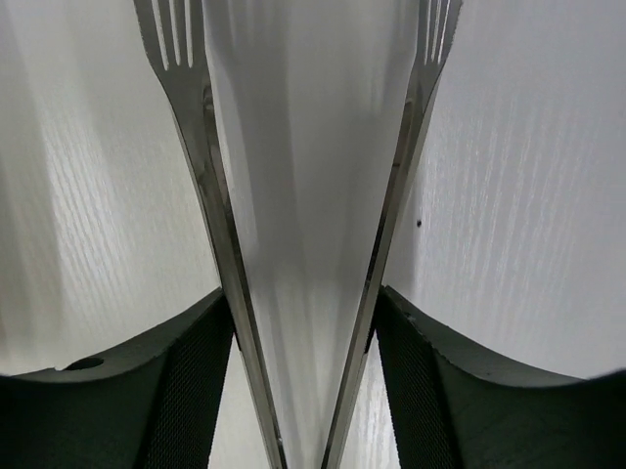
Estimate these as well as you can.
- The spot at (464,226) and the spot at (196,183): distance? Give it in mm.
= 97
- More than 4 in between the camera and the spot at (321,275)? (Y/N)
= Y
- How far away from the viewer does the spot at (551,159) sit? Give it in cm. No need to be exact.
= 13
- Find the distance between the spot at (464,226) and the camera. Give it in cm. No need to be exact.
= 14
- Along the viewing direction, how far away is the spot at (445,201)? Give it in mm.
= 134
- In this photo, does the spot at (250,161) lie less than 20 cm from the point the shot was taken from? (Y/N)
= Y
